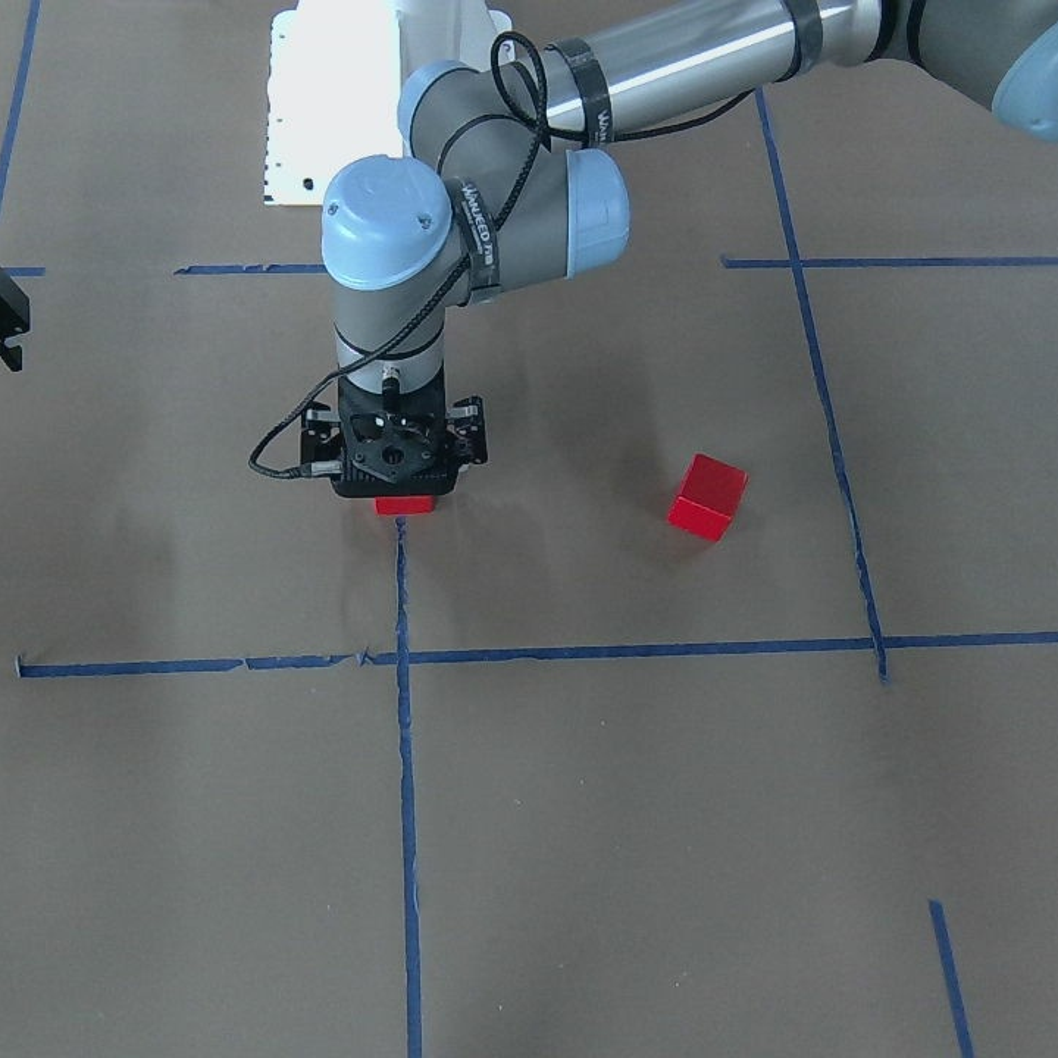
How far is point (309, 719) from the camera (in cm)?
81.3
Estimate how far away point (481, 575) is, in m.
0.87
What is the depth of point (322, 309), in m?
0.97
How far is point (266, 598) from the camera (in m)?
0.85
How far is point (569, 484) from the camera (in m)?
0.91
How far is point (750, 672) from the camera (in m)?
0.84
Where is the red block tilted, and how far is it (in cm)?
(706, 504), 84.9 cm
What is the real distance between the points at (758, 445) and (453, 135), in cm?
41.4
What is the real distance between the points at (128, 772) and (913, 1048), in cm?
61.4
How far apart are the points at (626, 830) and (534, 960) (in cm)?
11.8
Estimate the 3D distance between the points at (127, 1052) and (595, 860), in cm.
36.2
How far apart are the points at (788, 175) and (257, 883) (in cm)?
86.3
